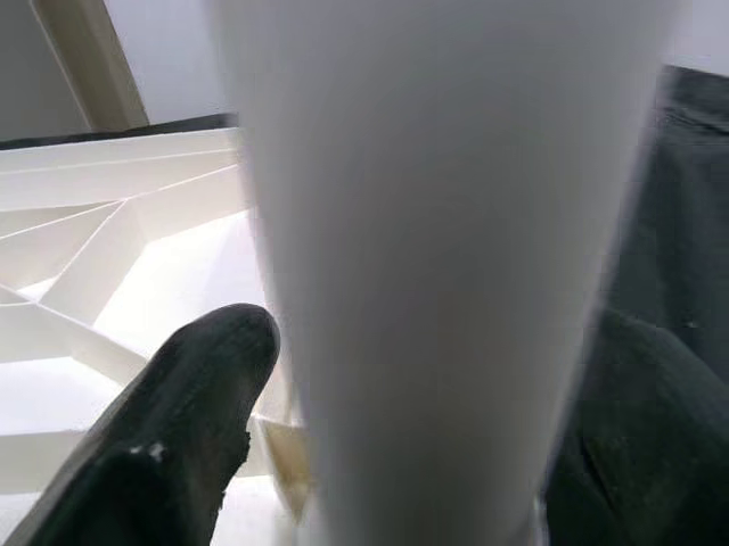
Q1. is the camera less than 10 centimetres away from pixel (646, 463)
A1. Yep.

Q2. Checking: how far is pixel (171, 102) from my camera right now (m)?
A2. ~0.48 metres.

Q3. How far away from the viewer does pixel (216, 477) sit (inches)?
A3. ~3 inches.

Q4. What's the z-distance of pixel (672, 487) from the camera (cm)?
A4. ~6 centimetres.

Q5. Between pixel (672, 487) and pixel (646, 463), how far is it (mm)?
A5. ~5 millimetres.

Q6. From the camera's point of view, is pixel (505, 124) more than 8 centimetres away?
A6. Nope.

